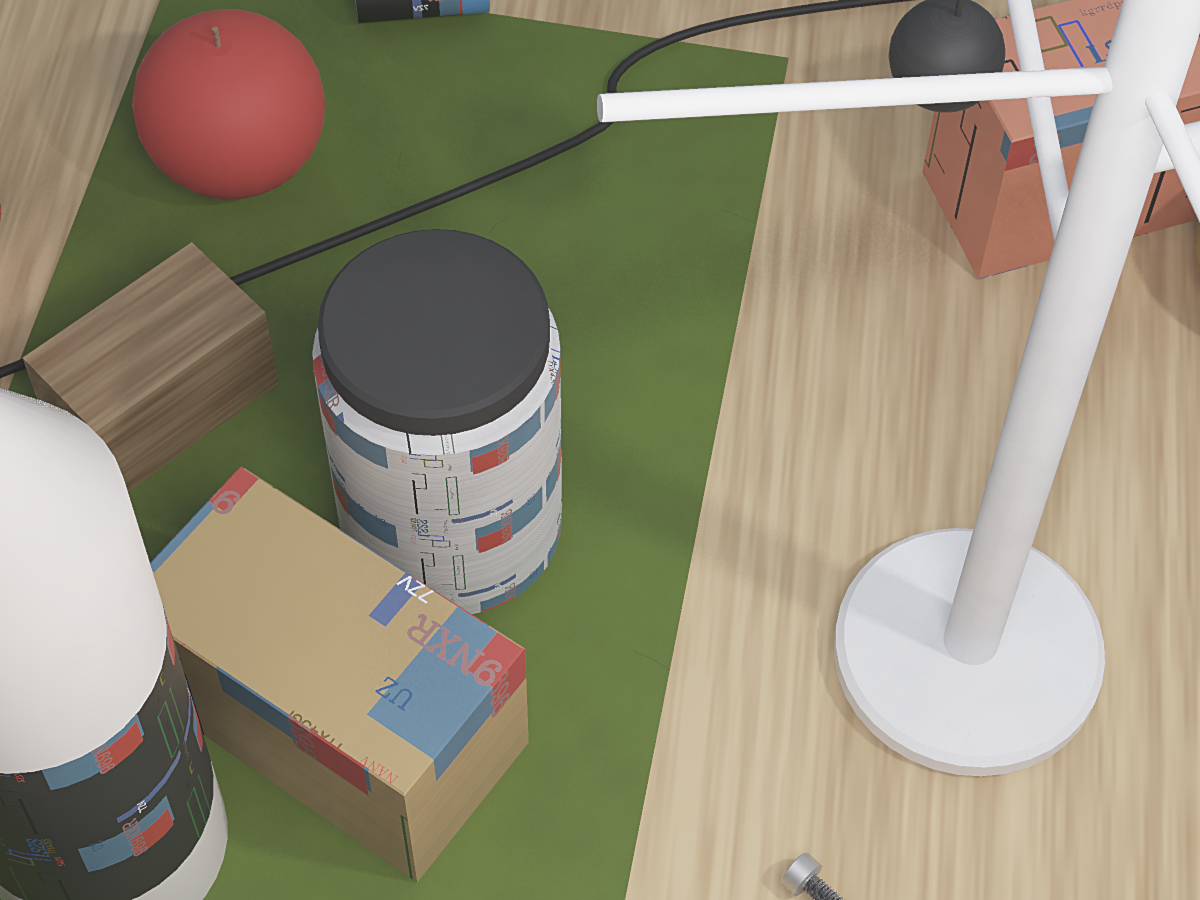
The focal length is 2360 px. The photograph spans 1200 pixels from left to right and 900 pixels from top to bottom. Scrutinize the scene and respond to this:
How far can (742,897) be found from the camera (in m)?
0.869

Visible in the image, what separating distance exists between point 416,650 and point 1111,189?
305mm

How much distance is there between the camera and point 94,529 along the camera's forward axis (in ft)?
2.190

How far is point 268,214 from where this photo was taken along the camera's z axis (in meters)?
1.034

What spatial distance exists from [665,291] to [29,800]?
1.267 feet

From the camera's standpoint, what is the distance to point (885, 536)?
952mm

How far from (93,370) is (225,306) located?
5.8cm

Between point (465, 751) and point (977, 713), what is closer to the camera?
point (465, 751)

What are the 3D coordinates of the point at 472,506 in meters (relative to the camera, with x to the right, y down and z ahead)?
(-0.046, 0.020, 0.854)

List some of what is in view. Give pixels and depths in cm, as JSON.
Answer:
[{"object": "block", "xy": [159, 362], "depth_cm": 93.0}]

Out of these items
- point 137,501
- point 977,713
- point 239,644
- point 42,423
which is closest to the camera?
point 42,423

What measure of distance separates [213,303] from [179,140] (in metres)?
0.084

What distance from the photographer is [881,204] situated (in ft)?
3.418

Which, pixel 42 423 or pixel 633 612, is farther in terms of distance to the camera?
pixel 633 612

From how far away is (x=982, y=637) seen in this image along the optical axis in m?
0.886

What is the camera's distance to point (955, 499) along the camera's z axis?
961mm

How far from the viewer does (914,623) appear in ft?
3.001

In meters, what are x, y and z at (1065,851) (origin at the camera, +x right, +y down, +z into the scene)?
(0.173, 0.150, 0.880)
